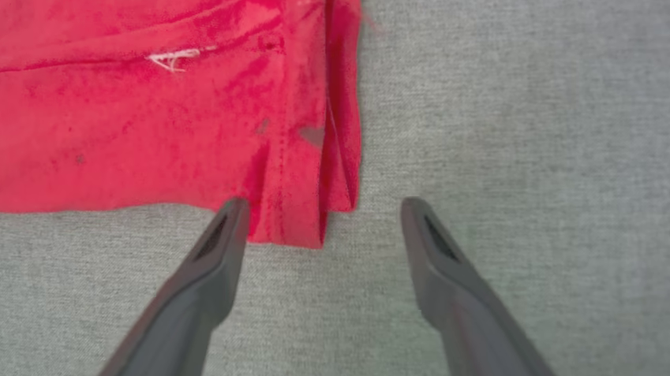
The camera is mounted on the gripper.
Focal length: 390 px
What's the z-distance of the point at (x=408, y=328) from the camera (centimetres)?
14.3
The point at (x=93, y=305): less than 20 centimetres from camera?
Yep
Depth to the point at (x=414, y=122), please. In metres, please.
0.145
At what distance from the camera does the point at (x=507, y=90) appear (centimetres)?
14.2
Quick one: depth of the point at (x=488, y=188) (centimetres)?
14.1
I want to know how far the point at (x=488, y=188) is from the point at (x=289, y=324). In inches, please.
3.5
